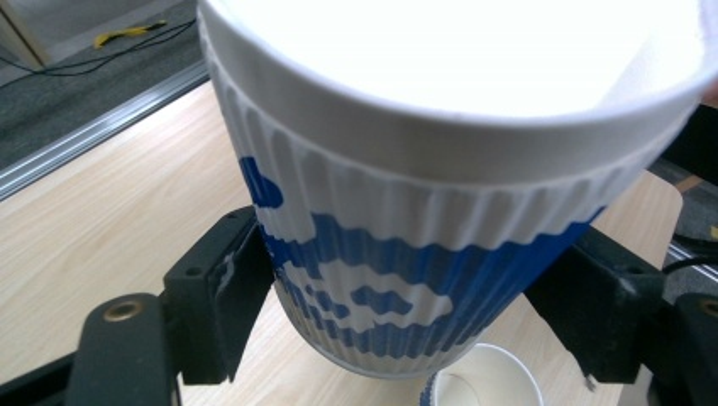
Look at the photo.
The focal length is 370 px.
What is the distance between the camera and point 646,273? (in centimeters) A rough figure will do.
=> 7 cm
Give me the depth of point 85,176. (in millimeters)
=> 406 mm
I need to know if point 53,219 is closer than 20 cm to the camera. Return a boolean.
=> False
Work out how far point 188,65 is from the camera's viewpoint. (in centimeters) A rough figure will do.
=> 141 cm
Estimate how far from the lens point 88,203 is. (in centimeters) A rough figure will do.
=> 39 cm
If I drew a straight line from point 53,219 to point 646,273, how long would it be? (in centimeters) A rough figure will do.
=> 48 cm
